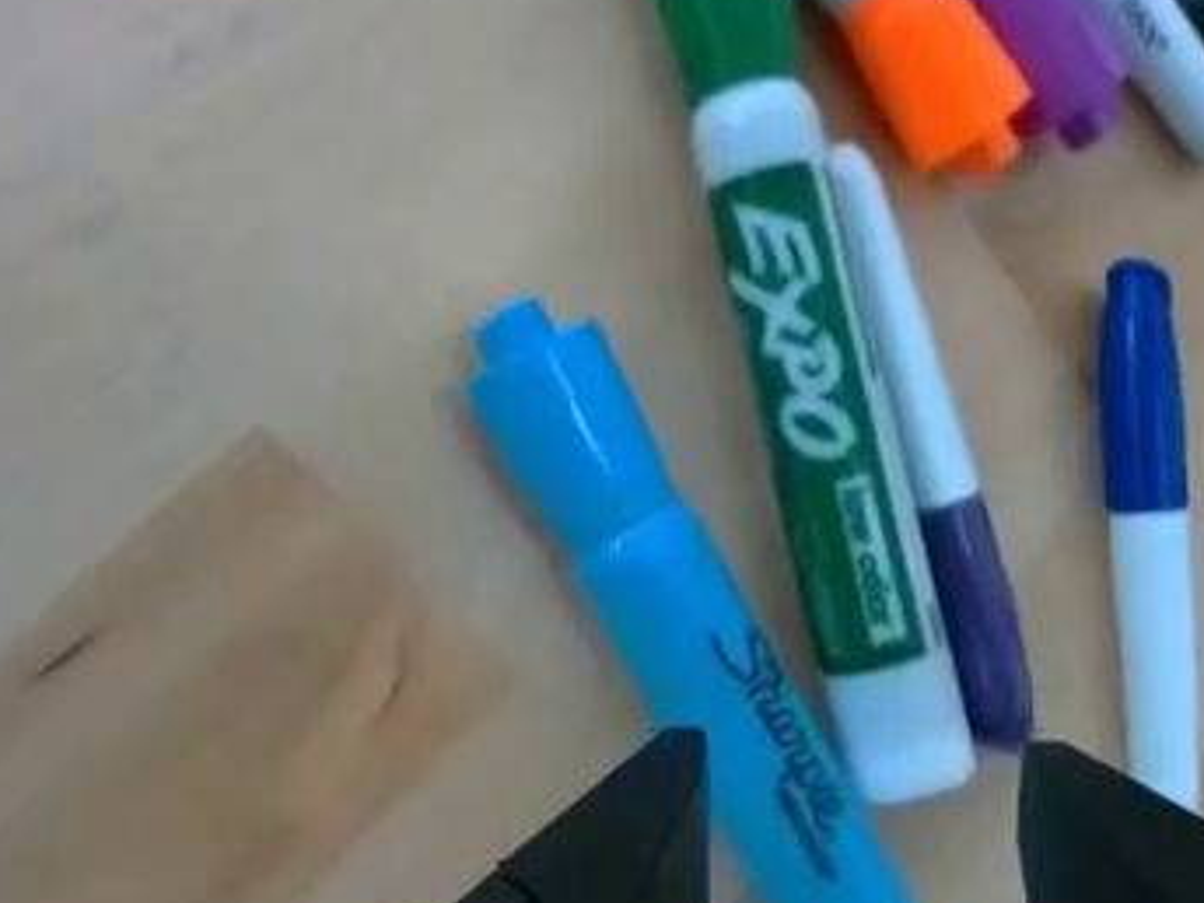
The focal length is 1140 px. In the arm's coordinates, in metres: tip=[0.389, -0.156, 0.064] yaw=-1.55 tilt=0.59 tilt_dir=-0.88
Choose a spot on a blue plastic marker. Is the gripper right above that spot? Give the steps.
Blue plastic marker: pixel (551, 400)
Going straight down, the gripper lands at: (740, 747)
Gap right in the picture: about -0.022 m
Gap up in the picture: about 0.040 m
Picture right, in the arm's axes = (cos(yaw), sin(yaw)) = (cos(-1.55), sin(-1.55)) = (0.021, -1.000)
Picture up, in the arm's axes = (-sin(yaw), cos(yaw)) = (1.000, 0.021)
Move = gap right * picture right + gap up * picture up = -0.022 * (0.021, -1.000) + 0.040 * (1.000, 0.021) = (0.040, 0.023) m
Goal = tip + move = (0.389, -0.156) + (0.040, 0.023) = (0.429, -0.133) m
Length of the move = sqrt(0.040^2 + 0.023^2) = 0.046 m
Lined up (within 0.02 m)? 0.046 >= 0.02, so no
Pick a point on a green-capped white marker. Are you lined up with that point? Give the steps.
Green-capped white marker: pixel (894, 771)
Going straight down, the gripper lands at: (740, 747)
Gap right in the picture: about 0.023 m
Gap up in the picture: about -0.005 m
Picture right, in the arm's axes = (cos(yaw), sin(yaw)) = (cos(-1.55), sin(-1.55)) = (0.021, -1.000)
Picture up, in the arm's axes = (-sin(yaw), cos(yaw)) = (1.000, 0.021)
Move = gap right * picture right + gap up * picture up = 0.023 * (0.021, -1.000) + (-0.005) * (1.000, 0.021) = (-0.005, -0.023) m
Goal = tip + move = (0.389, -0.156) + (-0.005, -0.023) = (0.384, -0.179) m
Length of the move = sqrt((-0.005)^2 + (-0.023)^2) = 0.024 m
Lined up (within 0.02 m)? 0.024 >= 0.02, so no
